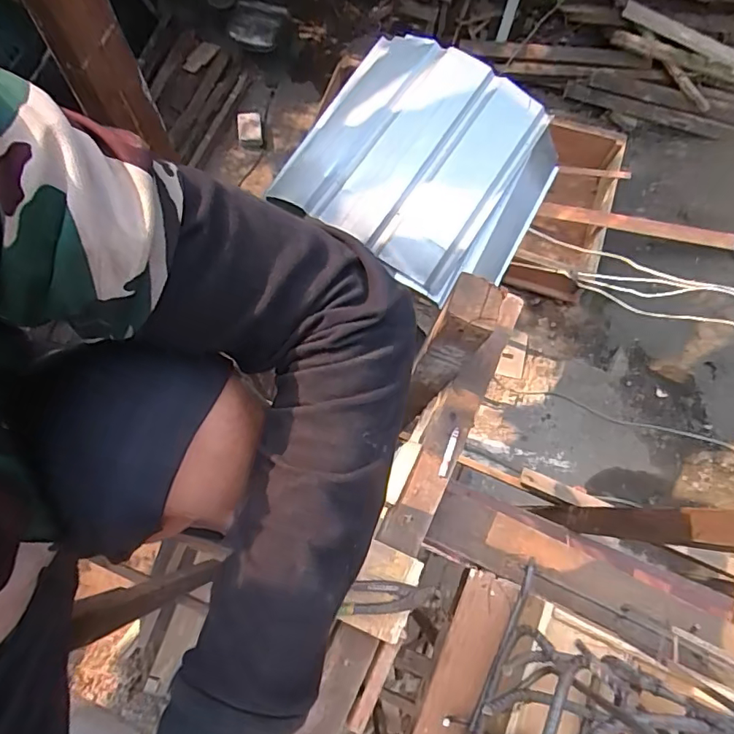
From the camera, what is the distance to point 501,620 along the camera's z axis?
0.705 meters

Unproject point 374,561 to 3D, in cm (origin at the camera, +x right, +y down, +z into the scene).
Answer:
(1.0, 24.2, 63.4)

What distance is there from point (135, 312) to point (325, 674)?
55.2cm

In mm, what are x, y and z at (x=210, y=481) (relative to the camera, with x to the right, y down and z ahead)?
(-80, 59, 260)

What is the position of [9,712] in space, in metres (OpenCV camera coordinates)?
(-0.288, 0.278, 0.411)

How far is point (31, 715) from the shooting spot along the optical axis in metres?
0.415

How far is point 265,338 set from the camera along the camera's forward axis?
253 millimetres

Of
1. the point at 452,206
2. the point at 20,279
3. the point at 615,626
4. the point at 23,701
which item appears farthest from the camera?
the point at 452,206

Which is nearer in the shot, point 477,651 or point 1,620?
point 1,620

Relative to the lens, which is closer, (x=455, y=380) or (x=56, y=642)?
(x=56, y=642)

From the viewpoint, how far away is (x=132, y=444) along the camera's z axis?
0.807ft

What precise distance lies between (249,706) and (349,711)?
1.578 ft

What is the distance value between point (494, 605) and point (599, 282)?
6.426 ft

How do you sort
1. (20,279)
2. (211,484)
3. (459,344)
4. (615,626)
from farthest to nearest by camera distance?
(615,626) > (459,344) > (211,484) > (20,279)

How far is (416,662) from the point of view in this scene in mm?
1496

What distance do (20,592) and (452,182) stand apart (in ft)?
6.137

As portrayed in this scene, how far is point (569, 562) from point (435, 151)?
1.662 meters

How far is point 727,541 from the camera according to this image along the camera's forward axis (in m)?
0.894

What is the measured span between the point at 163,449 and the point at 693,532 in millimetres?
1059

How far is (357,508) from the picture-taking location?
0.245m

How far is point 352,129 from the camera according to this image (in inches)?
79.55

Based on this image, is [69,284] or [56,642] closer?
[69,284]

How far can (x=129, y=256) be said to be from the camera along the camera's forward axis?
0.676 ft
